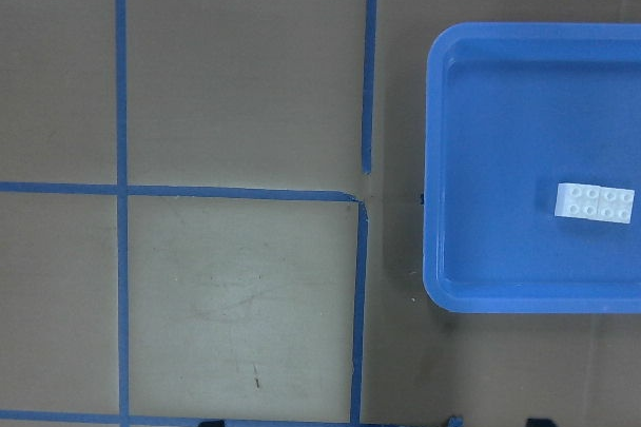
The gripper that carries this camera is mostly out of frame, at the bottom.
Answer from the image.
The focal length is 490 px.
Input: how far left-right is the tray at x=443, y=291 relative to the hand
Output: Right 8.3 centimetres.
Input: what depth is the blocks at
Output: 46.3 centimetres.
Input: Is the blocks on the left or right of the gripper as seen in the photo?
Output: Right.
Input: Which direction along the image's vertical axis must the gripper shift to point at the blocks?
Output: Up.
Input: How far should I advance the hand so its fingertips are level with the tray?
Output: 30.4 centimetres.
